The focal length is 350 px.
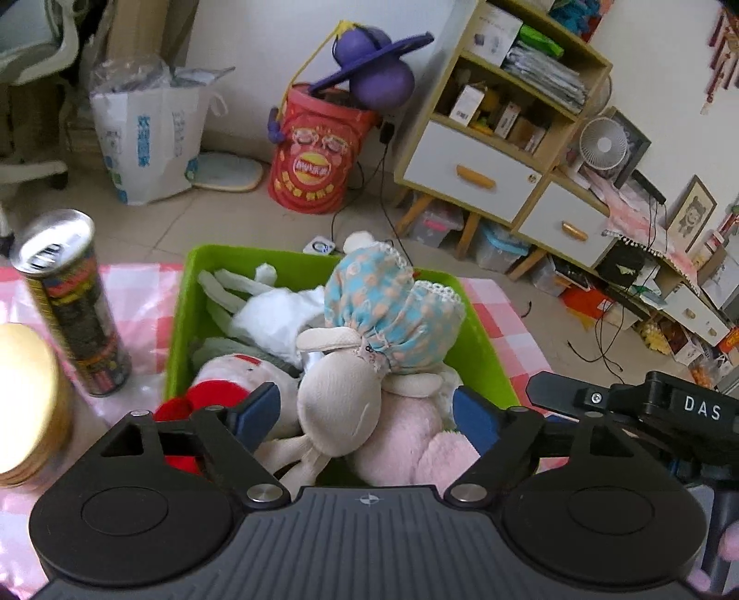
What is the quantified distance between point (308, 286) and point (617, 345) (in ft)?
4.577

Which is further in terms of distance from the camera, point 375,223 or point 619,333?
point 619,333

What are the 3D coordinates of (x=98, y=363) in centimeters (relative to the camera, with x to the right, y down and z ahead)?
(-17.6, 3.4, 17.3)

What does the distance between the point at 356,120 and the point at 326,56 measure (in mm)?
240

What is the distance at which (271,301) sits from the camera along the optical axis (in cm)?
23.7

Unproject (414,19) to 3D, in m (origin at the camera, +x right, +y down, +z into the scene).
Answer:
(0.135, -0.861, 0.736)

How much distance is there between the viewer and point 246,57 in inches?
32.27

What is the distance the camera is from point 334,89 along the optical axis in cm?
82.9

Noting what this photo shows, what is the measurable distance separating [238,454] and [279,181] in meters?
0.972

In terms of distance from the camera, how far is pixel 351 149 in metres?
0.868

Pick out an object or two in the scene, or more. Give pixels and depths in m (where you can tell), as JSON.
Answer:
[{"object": "can", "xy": [69, 305]}, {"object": "green bin", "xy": [476, 333], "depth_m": 0.298}, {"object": "desk", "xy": [148, 286], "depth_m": 0.269}, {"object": "cream rabbit doll", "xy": [342, 397], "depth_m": 0.174}]

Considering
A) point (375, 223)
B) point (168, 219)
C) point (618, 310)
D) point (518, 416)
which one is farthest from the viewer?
point (618, 310)

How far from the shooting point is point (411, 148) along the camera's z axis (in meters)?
0.801

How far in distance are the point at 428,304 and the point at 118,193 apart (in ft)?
3.179

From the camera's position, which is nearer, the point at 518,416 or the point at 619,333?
the point at 518,416

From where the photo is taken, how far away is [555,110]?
29.57 inches

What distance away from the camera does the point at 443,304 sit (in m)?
0.216

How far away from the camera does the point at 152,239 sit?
0.719 metres
